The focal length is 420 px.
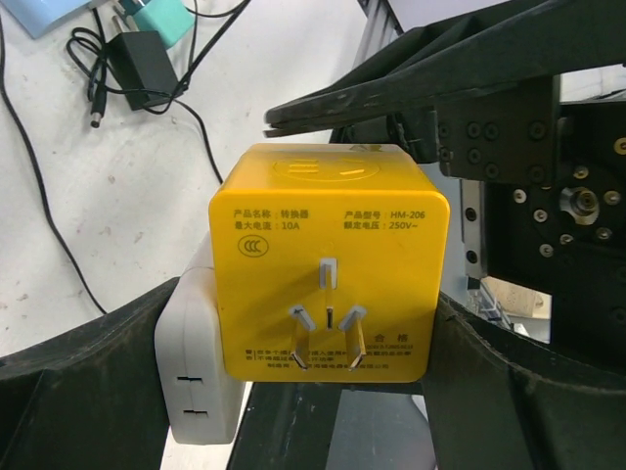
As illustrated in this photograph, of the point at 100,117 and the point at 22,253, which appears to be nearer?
the point at 22,253

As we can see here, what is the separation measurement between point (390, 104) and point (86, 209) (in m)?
0.239

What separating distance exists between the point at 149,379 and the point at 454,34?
14.4 centimetres

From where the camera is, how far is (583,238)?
0.144 meters

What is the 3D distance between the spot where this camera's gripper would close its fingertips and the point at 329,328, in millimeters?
42

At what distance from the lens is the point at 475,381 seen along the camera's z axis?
0.277 ft

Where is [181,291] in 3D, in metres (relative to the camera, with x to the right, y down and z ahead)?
(-0.037, 0.016, 0.120)

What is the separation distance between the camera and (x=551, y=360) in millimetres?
80

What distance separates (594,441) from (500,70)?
0.092 meters

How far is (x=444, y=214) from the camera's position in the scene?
10.3 centimetres

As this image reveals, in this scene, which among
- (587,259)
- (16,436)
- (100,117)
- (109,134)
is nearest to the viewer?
(16,436)

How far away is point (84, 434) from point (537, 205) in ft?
0.508

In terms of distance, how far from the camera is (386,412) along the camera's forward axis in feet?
1.769

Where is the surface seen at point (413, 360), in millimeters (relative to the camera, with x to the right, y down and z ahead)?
(28, 35, 119)

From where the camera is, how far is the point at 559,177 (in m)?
0.148

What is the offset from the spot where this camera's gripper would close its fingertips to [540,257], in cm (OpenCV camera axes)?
(8.9, -1.0, 0.8)

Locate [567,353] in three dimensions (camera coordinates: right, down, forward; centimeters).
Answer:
(9.3, 4.3, 15.1)

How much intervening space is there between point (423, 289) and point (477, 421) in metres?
0.036

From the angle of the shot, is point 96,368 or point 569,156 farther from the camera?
point 569,156

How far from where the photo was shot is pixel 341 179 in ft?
0.361

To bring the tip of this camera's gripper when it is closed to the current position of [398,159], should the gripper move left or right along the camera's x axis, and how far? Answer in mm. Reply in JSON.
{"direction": "right", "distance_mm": 30}

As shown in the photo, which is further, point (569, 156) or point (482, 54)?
point (569, 156)

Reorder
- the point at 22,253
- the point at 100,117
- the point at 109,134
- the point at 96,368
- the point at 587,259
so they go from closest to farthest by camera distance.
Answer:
1. the point at 96,368
2. the point at 587,259
3. the point at 22,253
4. the point at 100,117
5. the point at 109,134

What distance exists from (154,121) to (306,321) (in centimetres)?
27.7

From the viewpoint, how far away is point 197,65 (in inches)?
14.64

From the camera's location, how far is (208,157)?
372mm

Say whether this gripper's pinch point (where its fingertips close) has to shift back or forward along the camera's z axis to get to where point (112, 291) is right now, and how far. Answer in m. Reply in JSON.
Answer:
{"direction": "forward", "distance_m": 0.141}
